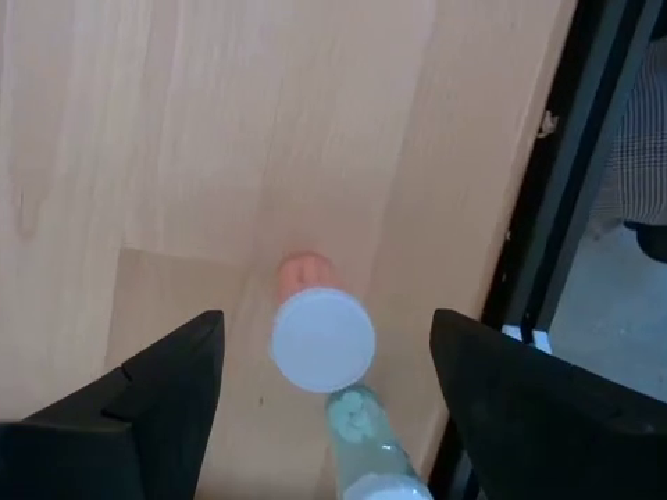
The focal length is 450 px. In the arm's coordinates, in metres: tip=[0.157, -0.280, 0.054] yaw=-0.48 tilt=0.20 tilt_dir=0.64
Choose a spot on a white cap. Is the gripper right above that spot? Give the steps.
White cap: at (324, 332)
Going straight down, the gripper lands at: (324, 332)
Error right in the image ≈ 0.000 m
Error up in the image ≈ 0.000 m
Image right, in the arm's axes = (cos(yaw), sin(yaw)) = (cos(-0.48), sin(-0.48)) = (0.887, -0.462)
Image up, in the arm's axes = (-sin(yaw), cos(yaw)) = (0.462, 0.887)
Move = error right · image right + error up · image up = 0.000 · (0.887, -0.462) + 0.000 · (0.462, 0.887) = (0.000, 0.000) m
Target = tip + move = (0.157, -0.280) + (0.000, 0.000) = (0.157, -0.280) m
Length of the move = √(0.000² + 0.000²) = 0.000 m
Lined up (within 0.02 m)? 0.000 < 0.02, so yes
